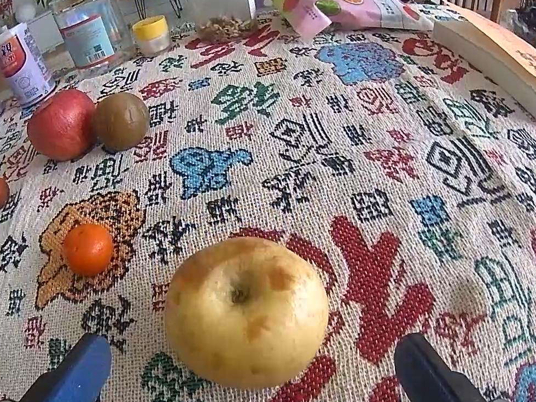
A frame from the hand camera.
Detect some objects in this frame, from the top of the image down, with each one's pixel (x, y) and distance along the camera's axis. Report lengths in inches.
- white box: [44, 28]; 77.7 in
- yellow lidded small jar: [151, 36]; 14.2 in
- brown kiwi: [121, 120]; 9.5 in
- red pomegranate: [61, 128]; 9.4 in
- small orange tangerine: [87, 249]; 7.2 in
- yellow apple: [244, 313]; 4.6 in

